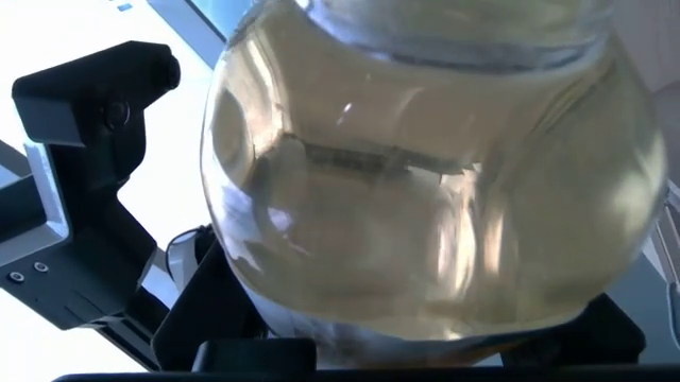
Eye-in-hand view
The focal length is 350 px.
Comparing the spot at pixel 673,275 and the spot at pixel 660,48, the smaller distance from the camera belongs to the spot at pixel 660,48.
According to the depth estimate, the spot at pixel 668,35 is 534 mm from the camera.
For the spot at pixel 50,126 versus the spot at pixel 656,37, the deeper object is the spot at pixel 656,37.
